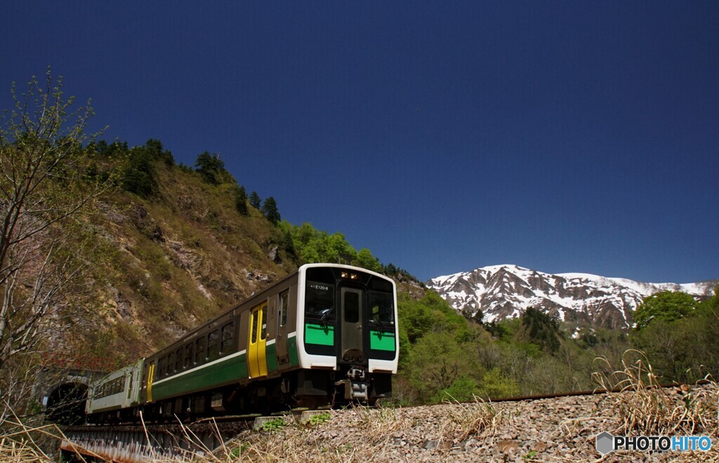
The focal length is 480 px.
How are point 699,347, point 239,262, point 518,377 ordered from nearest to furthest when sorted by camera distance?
point 699,347, point 518,377, point 239,262

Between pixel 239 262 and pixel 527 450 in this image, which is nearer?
pixel 527 450

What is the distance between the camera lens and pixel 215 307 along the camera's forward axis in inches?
2071

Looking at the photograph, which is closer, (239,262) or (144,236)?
(144,236)

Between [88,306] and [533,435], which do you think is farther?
[88,306]

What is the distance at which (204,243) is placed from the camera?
6394cm

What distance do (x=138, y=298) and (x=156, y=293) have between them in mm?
2615

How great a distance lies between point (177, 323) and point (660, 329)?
46.1m

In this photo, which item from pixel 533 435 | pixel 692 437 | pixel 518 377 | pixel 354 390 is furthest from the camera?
pixel 518 377

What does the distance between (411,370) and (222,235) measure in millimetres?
37392

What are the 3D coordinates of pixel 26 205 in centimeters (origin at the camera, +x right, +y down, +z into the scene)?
(-748, -59, 1070)

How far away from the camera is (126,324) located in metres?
39.2

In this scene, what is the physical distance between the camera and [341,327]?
37.3ft

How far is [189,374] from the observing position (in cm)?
1567

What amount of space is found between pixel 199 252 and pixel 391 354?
5253 cm

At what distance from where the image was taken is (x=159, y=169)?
249ft

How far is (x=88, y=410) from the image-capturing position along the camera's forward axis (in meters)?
32.5

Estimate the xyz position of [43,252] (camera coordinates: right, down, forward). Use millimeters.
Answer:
(-9280, 628, 13977)

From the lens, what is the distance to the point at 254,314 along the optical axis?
41.6ft

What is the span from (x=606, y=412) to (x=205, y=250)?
62.1 meters

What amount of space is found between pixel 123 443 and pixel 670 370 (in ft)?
137

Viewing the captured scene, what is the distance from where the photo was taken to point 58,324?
15883mm

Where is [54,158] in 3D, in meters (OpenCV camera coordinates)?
(-5.54, -1.33, 8.66)
